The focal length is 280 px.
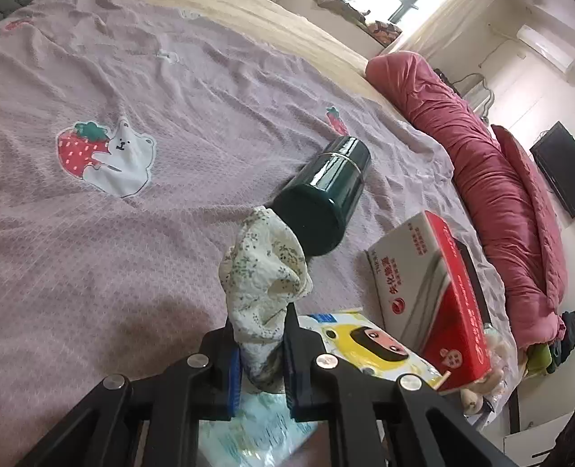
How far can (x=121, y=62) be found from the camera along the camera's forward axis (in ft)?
0.784

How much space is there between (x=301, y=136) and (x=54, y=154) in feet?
0.970

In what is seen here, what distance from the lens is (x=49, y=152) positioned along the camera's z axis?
0.459ft

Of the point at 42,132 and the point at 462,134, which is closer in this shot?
the point at 42,132

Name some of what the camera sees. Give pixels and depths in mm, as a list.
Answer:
- purple bedspread (65, 235): 124 mm

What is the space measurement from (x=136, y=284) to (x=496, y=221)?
0.955 metres

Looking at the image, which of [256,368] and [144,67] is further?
[144,67]

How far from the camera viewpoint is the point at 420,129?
0.971 meters

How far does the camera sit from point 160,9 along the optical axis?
1.127ft

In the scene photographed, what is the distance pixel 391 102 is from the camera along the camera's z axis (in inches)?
40.22

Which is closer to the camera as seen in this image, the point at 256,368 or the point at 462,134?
the point at 256,368

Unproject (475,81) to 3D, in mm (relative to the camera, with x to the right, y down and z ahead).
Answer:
(2509, -1965, 2571)

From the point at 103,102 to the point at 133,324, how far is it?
0.208 meters

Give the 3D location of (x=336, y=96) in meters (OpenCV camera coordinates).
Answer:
(0.111, -0.298, 0.543)

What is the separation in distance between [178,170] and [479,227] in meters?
0.945

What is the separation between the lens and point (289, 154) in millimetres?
323

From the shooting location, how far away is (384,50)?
2381 millimetres

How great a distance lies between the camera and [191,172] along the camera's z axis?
0.224m
